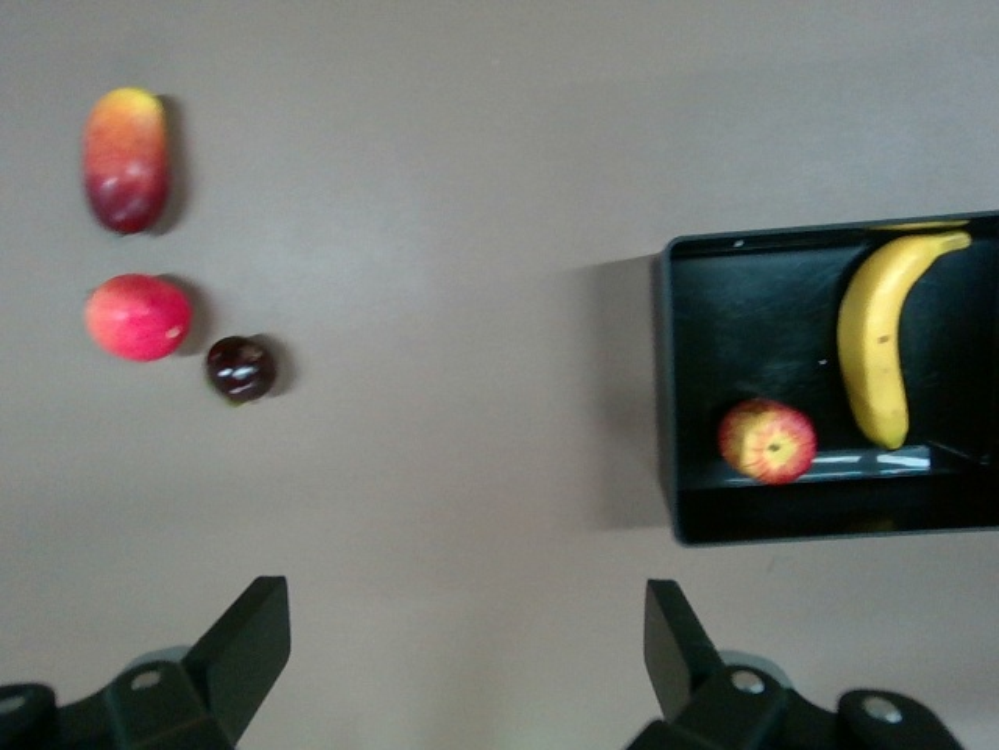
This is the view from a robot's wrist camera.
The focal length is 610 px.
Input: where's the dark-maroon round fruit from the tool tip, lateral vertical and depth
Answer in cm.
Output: left by 22.1, then up by 4.2, then forward by 36.8
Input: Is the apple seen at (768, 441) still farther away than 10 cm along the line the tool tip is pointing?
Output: Yep
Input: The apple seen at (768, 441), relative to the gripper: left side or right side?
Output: right
